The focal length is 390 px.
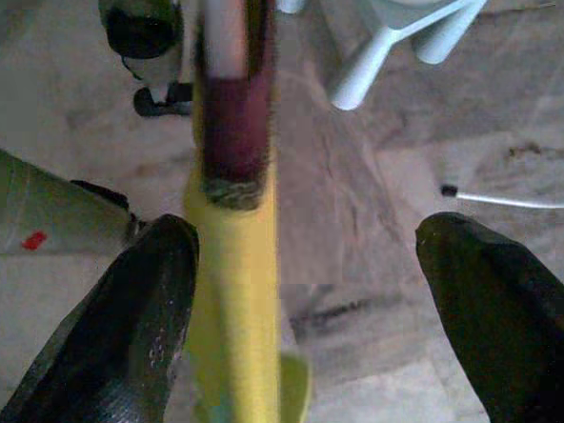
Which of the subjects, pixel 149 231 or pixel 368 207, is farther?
pixel 368 207

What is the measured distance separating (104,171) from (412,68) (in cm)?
72.8

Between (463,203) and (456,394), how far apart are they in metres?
0.414

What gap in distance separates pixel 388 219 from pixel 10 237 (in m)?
0.710

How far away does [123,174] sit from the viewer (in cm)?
80.3

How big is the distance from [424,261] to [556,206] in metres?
0.983

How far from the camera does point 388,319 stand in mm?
826

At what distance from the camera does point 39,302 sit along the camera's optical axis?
771 mm

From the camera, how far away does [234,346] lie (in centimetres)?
12.4

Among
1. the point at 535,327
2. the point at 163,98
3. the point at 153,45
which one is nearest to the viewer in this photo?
the point at 535,327

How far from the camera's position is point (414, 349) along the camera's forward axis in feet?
2.710

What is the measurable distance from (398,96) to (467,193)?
268 millimetres

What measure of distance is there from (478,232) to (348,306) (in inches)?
30.37

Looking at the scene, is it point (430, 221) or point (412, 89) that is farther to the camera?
point (412, 89)

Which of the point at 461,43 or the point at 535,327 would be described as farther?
the point at 461,43

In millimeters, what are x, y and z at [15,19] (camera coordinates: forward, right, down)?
(834, -587, -423)

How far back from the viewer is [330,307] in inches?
32.16

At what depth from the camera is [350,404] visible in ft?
2.632

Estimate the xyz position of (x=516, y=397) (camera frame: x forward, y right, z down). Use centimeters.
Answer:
(6.6, 4.0, 3.2)

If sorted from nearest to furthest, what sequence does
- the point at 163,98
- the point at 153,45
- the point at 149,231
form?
the point at 149,231 → the point at 153,45 → the point at 163,98

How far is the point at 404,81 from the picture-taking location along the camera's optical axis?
0.882 metres

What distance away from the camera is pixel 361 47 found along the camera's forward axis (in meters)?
0.697

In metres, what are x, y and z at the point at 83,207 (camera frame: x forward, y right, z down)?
(0.374, -0.194, -0.004)
